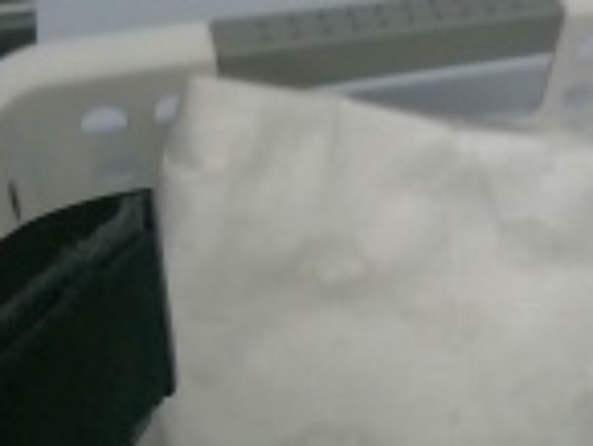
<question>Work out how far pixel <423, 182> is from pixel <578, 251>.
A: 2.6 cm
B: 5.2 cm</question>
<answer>B</answer>
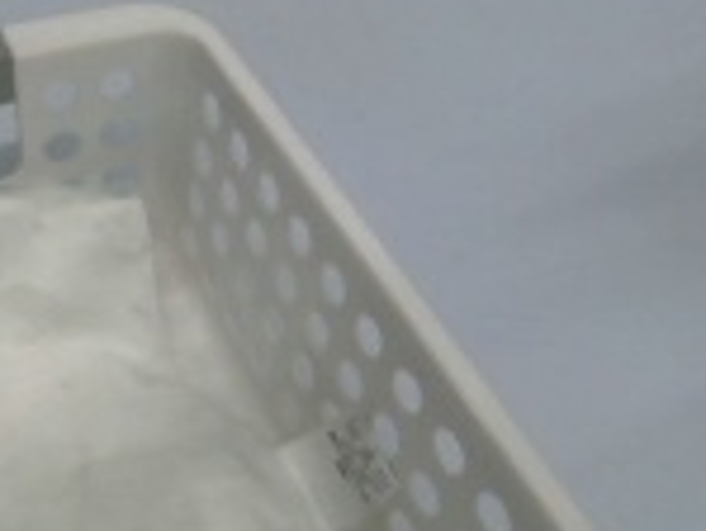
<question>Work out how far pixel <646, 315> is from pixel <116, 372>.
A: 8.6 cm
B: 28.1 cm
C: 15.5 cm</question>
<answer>C</answer>
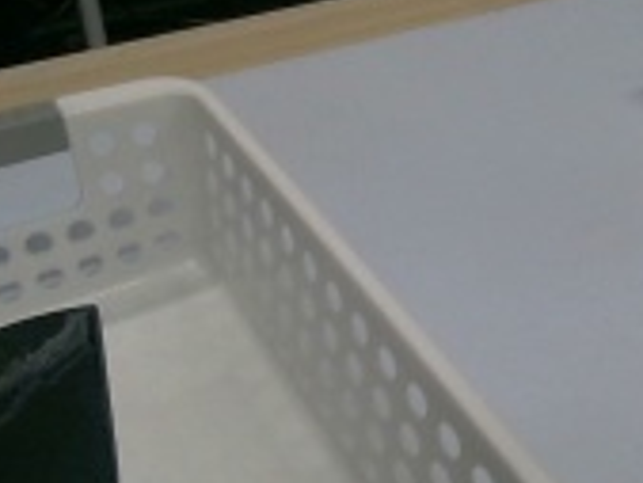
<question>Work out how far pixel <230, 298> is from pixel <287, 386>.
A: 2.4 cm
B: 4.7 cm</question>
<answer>B</answer>
